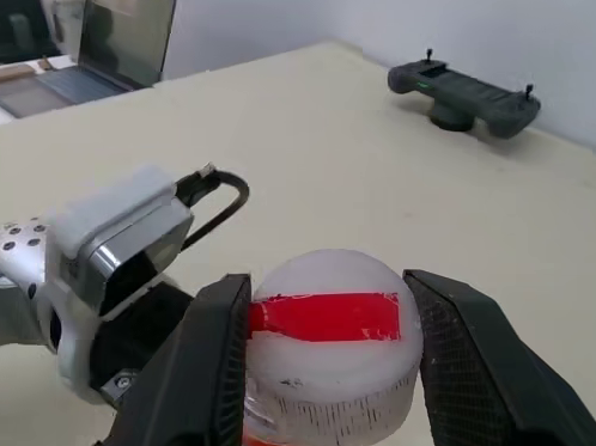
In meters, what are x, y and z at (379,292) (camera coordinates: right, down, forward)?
(0.015, 0.013, 0.088)

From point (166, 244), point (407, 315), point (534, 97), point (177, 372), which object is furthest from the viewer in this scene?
point (534, 97)

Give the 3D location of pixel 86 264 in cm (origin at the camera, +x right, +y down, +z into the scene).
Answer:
(-7.3, 1.4, 16.0)

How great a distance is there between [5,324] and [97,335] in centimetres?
6.7

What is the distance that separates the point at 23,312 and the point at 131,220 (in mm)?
103

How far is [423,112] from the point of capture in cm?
72.1

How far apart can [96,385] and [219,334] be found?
0.162 m

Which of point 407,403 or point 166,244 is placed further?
point 166,244

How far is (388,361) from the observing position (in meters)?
0.081

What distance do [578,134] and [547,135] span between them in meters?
0.038

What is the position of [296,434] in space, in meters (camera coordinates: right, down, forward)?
(0.000, 0.040, 0.088)

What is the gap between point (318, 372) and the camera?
0.262 ft

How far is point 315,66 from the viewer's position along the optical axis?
33.68 inches

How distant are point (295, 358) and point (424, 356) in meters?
0.026

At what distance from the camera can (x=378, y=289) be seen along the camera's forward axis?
89mm

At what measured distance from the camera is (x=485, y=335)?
70mm

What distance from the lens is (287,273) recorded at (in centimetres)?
9.6

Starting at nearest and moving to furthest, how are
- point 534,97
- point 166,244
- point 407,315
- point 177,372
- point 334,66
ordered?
1. point 177,372
2. point 407,315
3. point 166,244
4. point 534,97
5. point 334,66

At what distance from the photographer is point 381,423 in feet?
0.280

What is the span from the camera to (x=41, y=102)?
3.400 ft

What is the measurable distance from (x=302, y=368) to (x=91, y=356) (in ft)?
0.502

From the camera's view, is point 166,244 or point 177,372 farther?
point 166,244

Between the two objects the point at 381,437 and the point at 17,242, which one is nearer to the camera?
the point at 381,437
